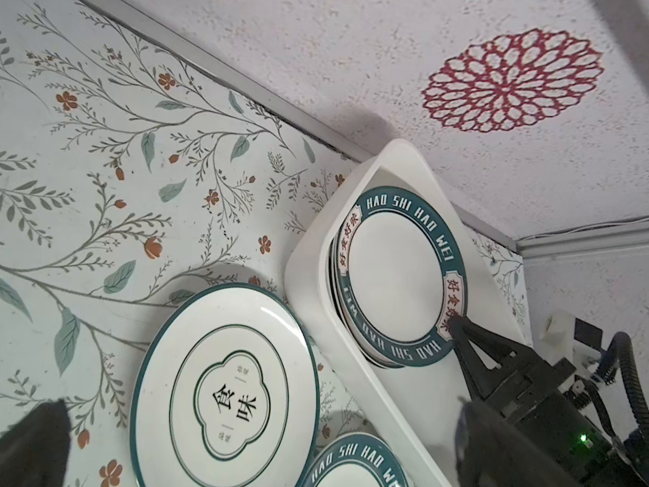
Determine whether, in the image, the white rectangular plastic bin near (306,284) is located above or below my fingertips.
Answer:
In the image, the white rectangular plastic bin near (306,284) is above the fingertips.
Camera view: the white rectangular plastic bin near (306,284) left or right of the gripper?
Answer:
For the white rectangular plastic bin near (306,284), it's right.
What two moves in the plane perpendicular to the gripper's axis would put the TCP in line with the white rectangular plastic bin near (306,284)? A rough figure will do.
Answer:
The in-plane displacement from the gripper axis to the white rectangular plastic bin near (306,284) amounts to 1in to the right and 6in down.
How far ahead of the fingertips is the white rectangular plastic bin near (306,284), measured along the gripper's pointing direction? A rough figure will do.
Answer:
Still 9in.
